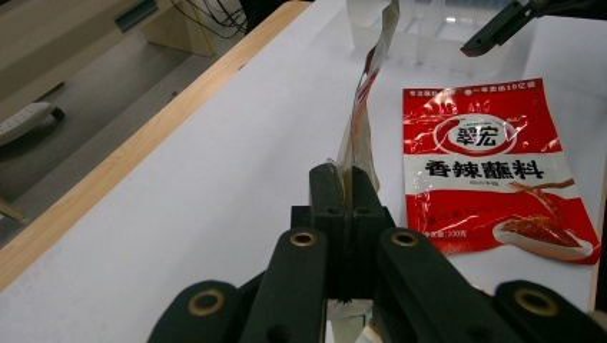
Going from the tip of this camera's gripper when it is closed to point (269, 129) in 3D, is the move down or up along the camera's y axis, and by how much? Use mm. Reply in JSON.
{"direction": "up", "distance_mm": 65}

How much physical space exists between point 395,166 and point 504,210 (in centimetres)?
11.6

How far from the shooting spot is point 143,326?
0.962 feet

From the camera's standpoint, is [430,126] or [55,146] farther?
[55,146]

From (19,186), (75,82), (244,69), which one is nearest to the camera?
(244,69)

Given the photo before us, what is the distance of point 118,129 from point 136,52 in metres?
0.681

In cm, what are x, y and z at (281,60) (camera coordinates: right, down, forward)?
(-3.8, -18.6, 52.0)

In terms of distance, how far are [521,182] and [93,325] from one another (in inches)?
17.43

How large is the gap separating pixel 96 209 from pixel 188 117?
175 millimetres

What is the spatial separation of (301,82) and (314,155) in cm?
14.9

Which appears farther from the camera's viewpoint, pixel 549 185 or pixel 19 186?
pixel 19 186

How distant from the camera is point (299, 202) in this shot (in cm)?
34.7

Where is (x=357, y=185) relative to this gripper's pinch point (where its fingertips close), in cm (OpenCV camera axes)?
(0.7, -0.3, -1.5)

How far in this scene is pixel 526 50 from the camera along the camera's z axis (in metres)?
0.434

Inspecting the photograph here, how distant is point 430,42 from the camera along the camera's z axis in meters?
0.421

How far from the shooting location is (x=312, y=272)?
6.2cm

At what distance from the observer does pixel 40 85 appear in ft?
3.741

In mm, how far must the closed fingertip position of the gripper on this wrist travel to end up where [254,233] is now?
236

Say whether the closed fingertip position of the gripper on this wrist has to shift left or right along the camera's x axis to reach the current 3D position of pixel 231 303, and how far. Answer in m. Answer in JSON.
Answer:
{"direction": "left", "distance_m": 0.023}

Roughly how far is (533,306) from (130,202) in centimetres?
42.1

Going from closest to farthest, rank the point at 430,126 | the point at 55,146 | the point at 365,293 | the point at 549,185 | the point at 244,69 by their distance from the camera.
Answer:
the point at 365,293 < the point at 549,185 < the point at 430,126 < the point at 244,69 < the point at 55,146

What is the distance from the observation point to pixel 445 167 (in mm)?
335

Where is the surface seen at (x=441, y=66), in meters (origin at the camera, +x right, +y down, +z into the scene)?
(0.197, -0.150, 0.441)

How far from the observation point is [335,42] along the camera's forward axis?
526 millimetres

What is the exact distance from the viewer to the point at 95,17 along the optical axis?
3.946 feet

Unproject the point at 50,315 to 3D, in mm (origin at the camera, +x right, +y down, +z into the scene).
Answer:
(-258, 147, 315)

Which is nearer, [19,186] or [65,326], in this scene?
[65,326]
